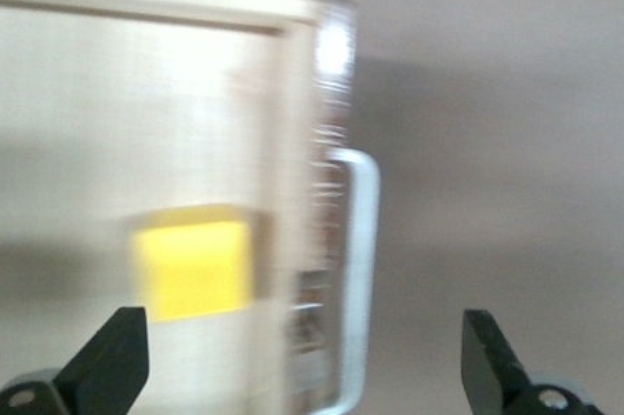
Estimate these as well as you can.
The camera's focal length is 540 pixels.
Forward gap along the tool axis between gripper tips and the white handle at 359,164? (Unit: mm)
~300 millimeters

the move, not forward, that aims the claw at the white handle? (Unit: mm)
Right 28 millimeters, up 12 millimeters

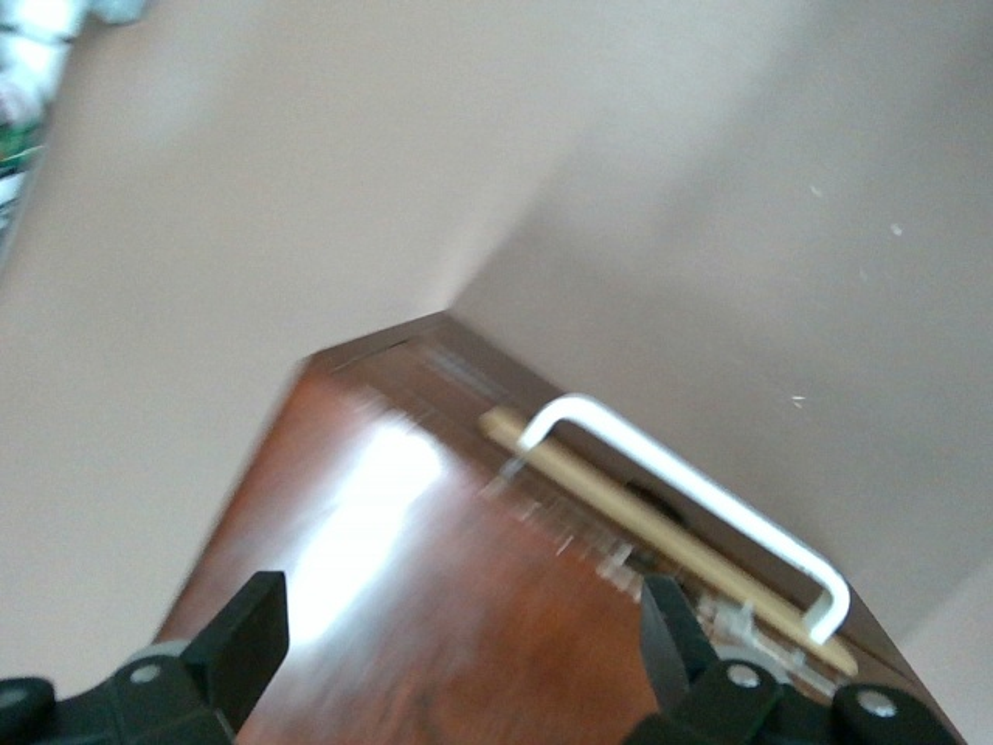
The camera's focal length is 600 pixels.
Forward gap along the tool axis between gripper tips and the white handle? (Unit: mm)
~112 millimeters

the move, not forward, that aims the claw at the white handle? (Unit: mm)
Right 43 millimeters, up 40 millimeters

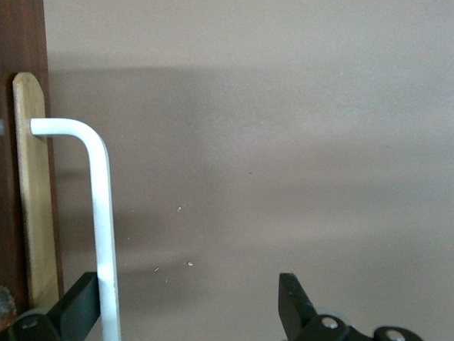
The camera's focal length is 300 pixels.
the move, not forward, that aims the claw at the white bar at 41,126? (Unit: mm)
Left 70 millimeters, up 89 millimeters

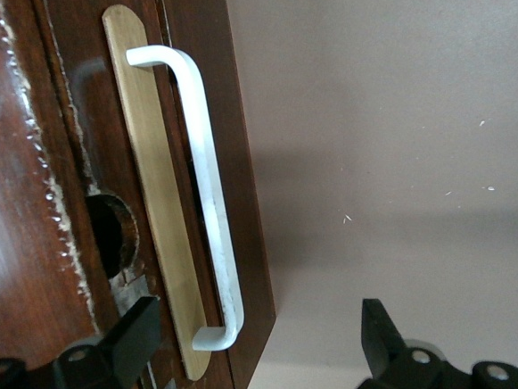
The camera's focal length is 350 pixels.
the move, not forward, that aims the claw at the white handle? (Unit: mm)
Left 31 millimeters, down 28 millimeters

